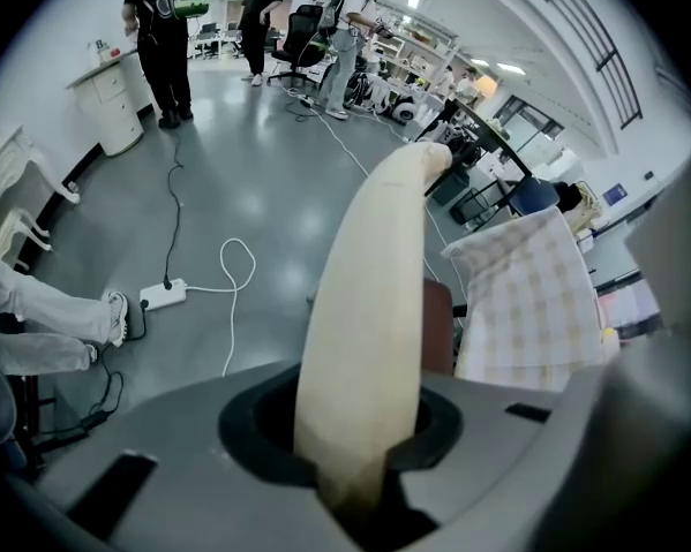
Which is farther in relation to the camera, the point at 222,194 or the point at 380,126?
the point at 380,126

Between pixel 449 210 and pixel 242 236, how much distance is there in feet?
5.318

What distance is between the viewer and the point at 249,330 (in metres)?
0.620

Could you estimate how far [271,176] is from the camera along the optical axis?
0.908m

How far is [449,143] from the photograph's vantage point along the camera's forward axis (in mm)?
1643

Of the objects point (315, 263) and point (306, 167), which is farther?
point (306, 167)

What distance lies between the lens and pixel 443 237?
121.9 cm

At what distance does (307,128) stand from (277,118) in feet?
1.026

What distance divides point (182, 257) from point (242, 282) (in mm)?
328

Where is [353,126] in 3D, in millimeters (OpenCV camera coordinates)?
(96, -1533, 1445)

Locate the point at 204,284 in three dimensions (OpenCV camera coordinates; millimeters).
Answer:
(-594, 37, 613)

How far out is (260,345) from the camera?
61.5 centimetres

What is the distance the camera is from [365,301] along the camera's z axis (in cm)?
6.7

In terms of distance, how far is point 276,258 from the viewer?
2.472 feet

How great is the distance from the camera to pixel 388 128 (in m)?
1.682

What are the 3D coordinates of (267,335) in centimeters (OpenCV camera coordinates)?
(-30.9, 24.0, 63.5)

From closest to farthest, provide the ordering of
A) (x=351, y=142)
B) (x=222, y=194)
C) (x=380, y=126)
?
(x=222, y=194)
(x=351, y=142)
(x=380, y=126)

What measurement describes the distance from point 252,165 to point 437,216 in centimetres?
141.2

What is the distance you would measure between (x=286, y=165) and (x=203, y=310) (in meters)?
0.971

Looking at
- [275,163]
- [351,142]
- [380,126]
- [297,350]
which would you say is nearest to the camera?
[297,350]

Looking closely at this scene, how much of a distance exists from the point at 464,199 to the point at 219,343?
6.304 ft

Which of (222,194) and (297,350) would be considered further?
(222,194)

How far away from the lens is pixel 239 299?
0.645 m
